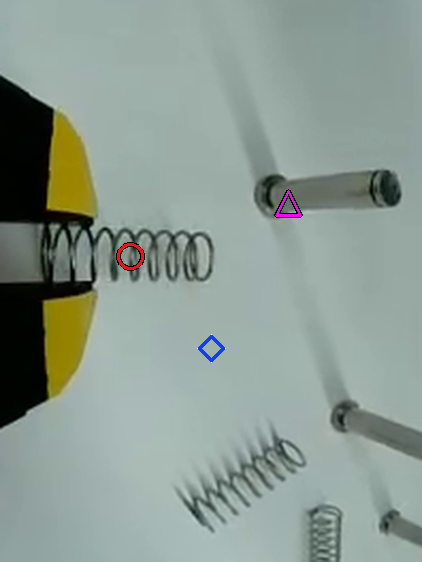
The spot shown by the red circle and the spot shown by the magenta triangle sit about 2.3 inches from each other.
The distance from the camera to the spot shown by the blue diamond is 6.6 inches.
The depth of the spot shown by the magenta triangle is 6.2 inches.
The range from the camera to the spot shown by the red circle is 5.8 inches.
